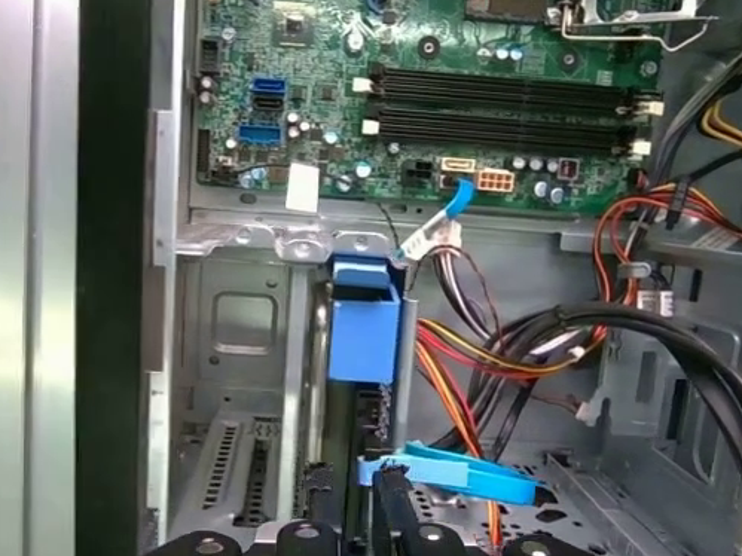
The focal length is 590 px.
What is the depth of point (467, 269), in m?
0.339
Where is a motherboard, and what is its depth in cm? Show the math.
Location: (387, 52)
Endpoints: (197, 65), (659, 65)
Apparent size = 659 − 197 = 462 px
True size ≈ 24.8 cm
Depth = focal length × true size ÷ apparent size = 590 × 24.8 ÷ 462 = 31.7 cm
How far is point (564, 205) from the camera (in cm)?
32.7
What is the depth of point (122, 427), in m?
0.174
